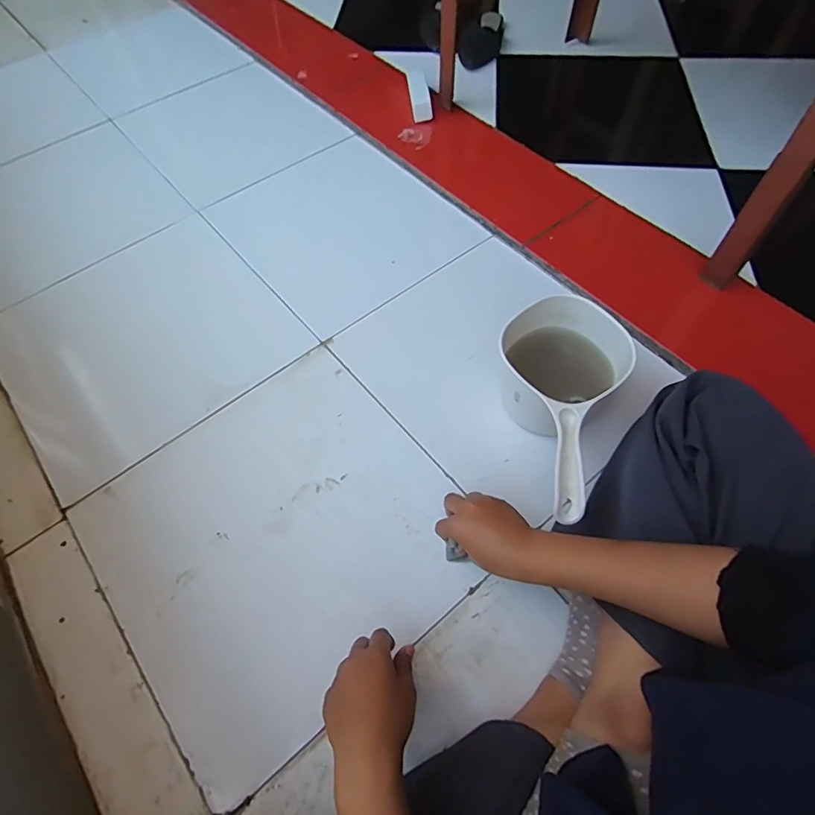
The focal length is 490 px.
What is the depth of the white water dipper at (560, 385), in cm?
59.8
